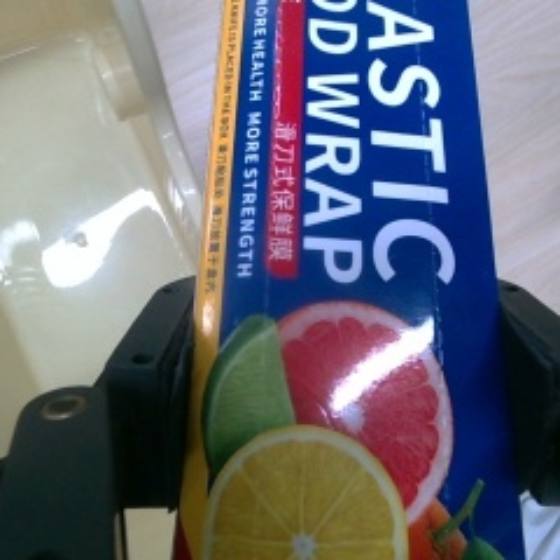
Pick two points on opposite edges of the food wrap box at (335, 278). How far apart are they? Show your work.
True size ≈ 5.2 cm
Edge pixels: (199, 278), (495, 278)
Size in the image = 495 − 199 = 296 px
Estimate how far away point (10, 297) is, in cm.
36.2
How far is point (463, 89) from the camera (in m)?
0.11
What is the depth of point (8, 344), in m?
0.35
